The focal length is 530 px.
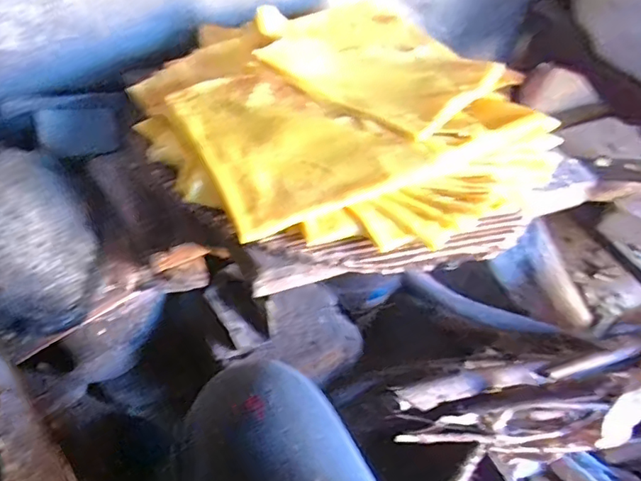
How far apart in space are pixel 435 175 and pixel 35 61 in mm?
601

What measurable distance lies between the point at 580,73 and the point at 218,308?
0.917m

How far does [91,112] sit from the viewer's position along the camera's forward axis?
0.773m

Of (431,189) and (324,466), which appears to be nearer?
(324,466)

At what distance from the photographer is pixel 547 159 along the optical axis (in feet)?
2.434

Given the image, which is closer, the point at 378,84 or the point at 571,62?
the point at 378,84

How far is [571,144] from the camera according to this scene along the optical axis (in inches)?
60.64

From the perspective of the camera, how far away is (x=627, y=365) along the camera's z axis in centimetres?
75.0

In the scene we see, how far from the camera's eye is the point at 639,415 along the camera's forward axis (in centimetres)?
74.2

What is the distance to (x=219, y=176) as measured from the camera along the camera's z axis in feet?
1.944

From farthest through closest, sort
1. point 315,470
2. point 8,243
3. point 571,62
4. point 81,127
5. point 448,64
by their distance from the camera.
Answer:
point 571,62, point 448,64, point 81,127, point 8,243, point 315,470

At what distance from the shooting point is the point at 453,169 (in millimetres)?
668

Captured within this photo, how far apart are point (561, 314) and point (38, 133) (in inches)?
40.21

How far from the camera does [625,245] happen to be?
1393mm

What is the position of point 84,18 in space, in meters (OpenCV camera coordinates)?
(-0.358, -0.329, 0.795)

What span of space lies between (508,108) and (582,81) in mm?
584

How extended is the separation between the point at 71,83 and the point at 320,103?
16.80 inches

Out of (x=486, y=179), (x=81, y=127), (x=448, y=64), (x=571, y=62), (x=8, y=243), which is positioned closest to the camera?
(x=8, y=243)

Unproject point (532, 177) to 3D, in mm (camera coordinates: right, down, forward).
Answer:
(235, -65, 705)

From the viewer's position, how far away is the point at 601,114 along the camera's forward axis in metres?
1.349

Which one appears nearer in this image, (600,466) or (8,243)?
(8,243)

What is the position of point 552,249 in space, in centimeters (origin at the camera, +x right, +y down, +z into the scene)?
(47.2, 3.4, 126.9)

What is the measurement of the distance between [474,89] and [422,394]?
410mm
